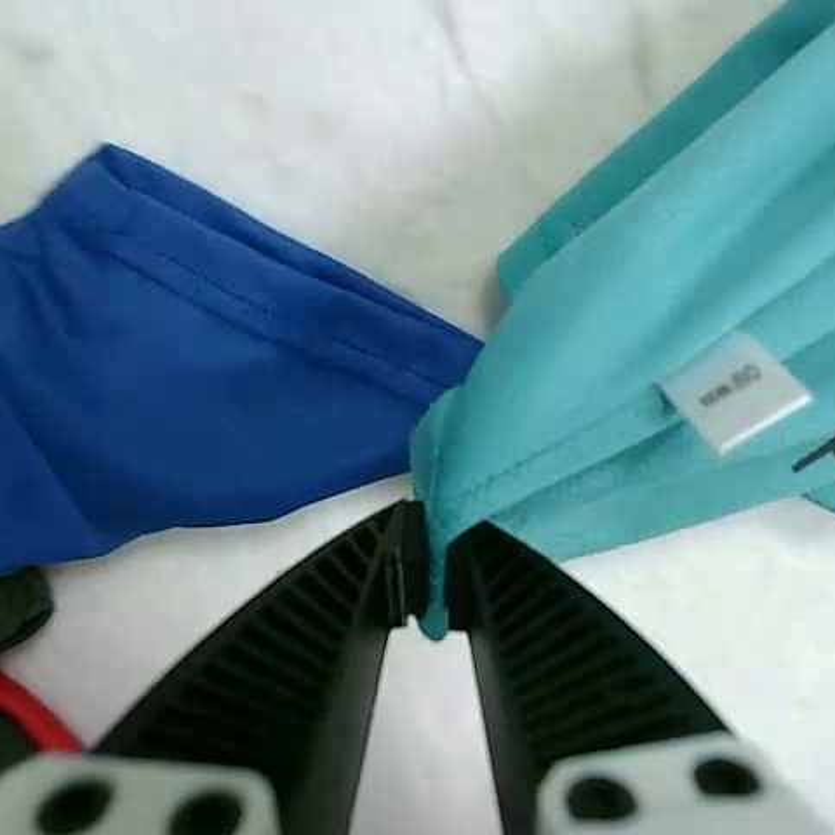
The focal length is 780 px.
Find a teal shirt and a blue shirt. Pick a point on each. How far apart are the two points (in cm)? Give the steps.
Teal shirt: at (750, 244), depth: about 13.5 cm
Blue shirt: at (143, 400), depth: about 18.2 cm
Gap in the image plane: about 12.6 cm
Depth gap = 18.2 - 13.5 = 4.7 cm
Straight-line distance = sqrt(gap in the image plane^2 + depth gap^2) = sqrt(12.6^2 + 4.7^2) = 13.4 cm
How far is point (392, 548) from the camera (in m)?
0.120
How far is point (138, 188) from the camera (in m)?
0.180
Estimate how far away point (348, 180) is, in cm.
17.8
